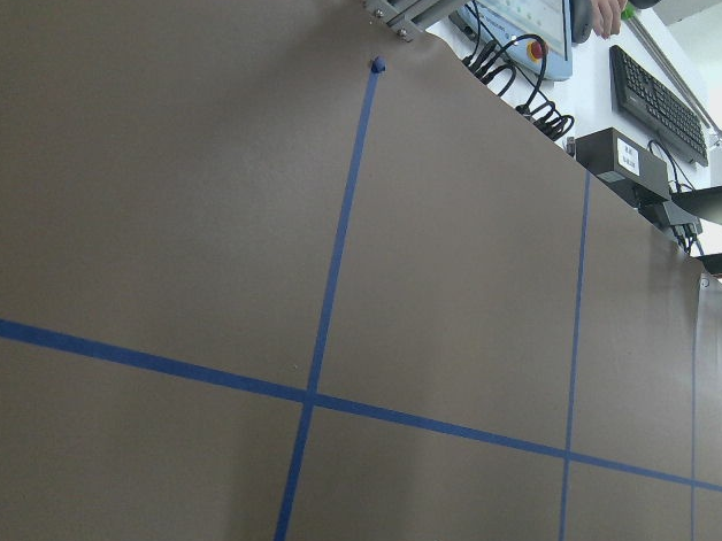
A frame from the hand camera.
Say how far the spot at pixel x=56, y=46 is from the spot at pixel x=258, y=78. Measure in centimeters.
14.6 centimeters.

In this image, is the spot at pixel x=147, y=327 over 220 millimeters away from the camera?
Yes.

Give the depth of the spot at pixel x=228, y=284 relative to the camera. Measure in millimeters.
396 millimeters.

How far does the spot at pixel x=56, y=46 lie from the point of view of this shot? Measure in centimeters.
34.1 centimeters.

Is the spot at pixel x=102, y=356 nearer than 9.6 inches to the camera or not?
No.

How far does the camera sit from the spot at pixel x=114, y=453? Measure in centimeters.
33.3 centimeters.

